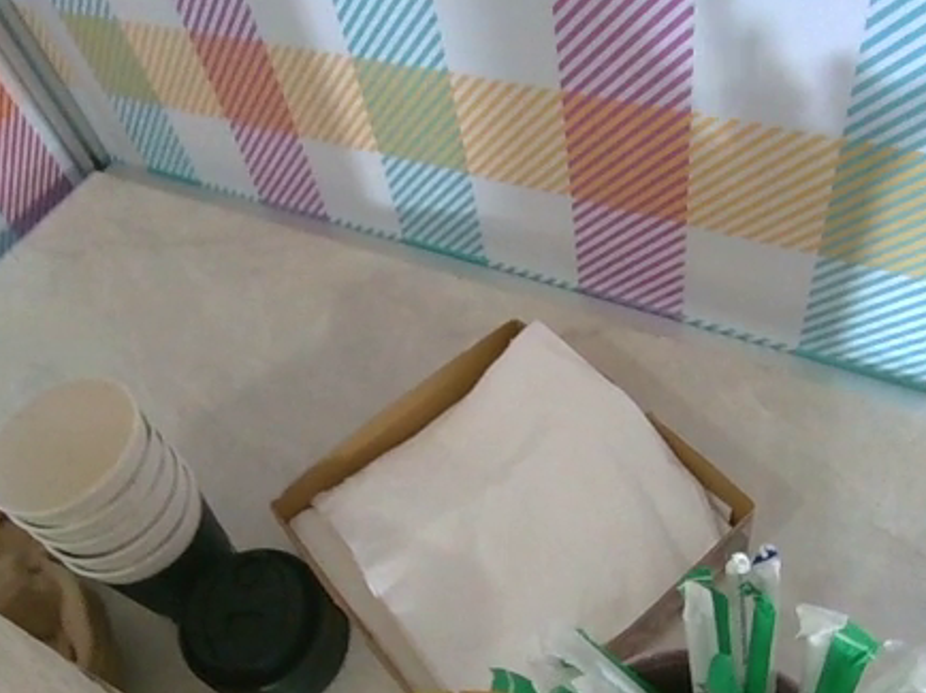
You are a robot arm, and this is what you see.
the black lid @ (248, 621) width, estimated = 9 centimeters
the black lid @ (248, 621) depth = 48 centimeters
